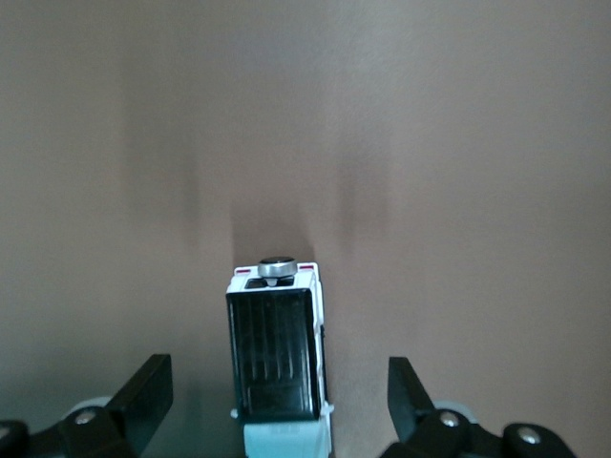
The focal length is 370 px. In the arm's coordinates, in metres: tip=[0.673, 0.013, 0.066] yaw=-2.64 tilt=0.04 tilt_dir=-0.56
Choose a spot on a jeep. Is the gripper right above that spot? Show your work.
Jeep: at (276, 357)
Where the gripper would land: (285, 353)
Offset right in the image: about -0.005 m
Offset up in the image: about -0.002 m
Image right, in the arm's axes = (cos(yaw), sin(yaw)) = (cos(-2.64), sin(-2.64)) = (-0.877, -0.481)
Image up, in the arm's axes = (-sin(yaw), cos(yaw)) = (0.481, -0.877)
Move = offset right * image right + offset up * image up = -0.005 * (-0.877, -0.481) + (-0.002) * (0.481, -0.877) = (0.003, 0.004) m
Goal = tip + move = (0.673, 0.013) + (0.003, 0.004) = (0.676, 0.017) m
Distance to move = sqrt(0.003^2 + 0.004^2) = 0.005 m
Lined up (within 0.02 m)? 0.005 < 0.02, so yes
